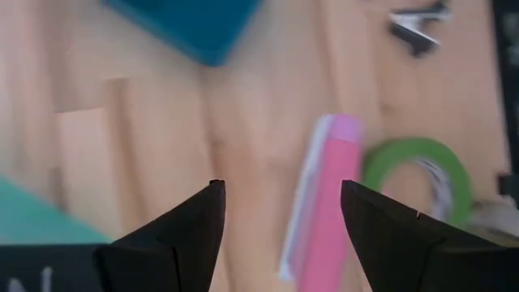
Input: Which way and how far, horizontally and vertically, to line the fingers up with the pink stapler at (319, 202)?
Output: Right 3.7cm, down 6.0cm
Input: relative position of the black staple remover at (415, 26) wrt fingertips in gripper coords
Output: Right 15.2cm, up 8.3cm, forward 20.8cm
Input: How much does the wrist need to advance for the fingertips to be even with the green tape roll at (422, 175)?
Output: 16.5cm
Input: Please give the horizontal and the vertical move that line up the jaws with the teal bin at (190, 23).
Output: Left 8.0cm, up 8.3cm
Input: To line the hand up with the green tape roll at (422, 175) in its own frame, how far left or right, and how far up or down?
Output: Right 16.7cm, down 7.1cm
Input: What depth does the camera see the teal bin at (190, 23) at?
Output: 25.6cm
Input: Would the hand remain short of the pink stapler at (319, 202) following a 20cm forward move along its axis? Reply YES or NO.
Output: NO
